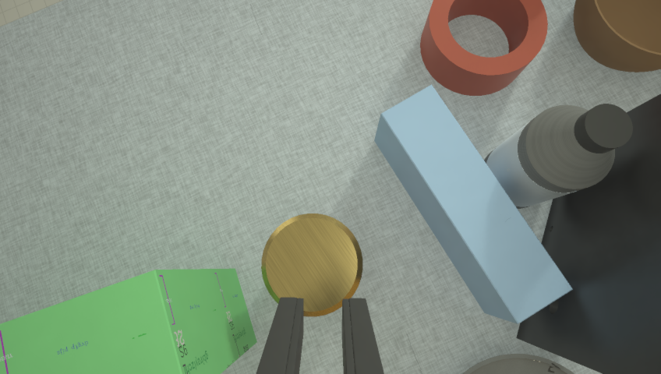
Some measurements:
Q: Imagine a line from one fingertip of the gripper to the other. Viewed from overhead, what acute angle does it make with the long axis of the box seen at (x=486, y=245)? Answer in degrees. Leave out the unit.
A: 59
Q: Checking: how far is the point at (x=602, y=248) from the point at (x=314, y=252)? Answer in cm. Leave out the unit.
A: 20.9
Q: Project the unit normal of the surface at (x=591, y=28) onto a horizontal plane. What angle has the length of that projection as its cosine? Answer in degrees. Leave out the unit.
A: 5
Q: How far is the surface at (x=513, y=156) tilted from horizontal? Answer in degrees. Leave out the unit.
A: 90
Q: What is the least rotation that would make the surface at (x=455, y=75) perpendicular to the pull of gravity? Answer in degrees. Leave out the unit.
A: 90
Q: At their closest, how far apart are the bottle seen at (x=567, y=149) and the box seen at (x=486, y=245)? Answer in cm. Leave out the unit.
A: 1.6
